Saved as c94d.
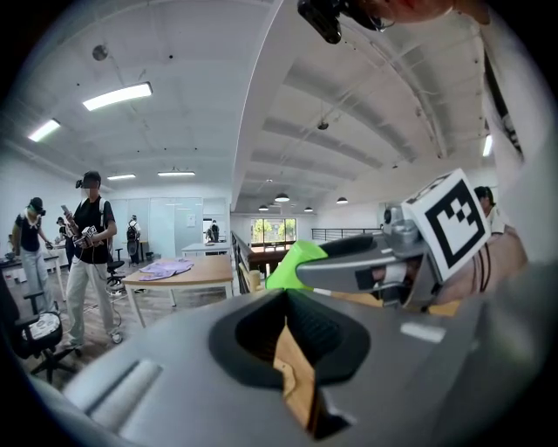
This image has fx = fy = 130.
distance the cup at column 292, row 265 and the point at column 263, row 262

2 ft

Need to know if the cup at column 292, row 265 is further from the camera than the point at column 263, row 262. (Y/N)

N

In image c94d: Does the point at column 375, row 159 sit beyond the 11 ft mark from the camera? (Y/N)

Y

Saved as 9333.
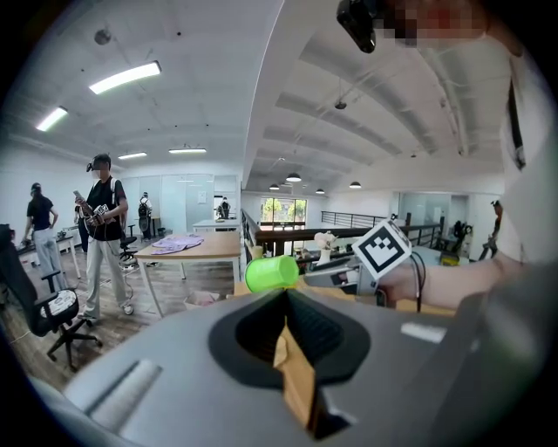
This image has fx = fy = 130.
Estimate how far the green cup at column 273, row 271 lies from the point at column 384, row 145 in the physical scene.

19 ft

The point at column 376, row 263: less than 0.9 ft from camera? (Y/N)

Y

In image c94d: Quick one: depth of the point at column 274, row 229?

21 ft

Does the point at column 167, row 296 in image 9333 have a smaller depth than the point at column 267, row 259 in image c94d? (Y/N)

N

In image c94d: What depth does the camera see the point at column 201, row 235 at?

15 ft

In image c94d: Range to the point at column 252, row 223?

21 ft

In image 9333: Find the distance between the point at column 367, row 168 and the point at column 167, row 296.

26 ft

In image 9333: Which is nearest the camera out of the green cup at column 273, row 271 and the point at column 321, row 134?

the green cup at column 273, row 271

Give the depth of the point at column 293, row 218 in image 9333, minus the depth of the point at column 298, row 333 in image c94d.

23 ft

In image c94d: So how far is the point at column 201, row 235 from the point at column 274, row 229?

11 ft

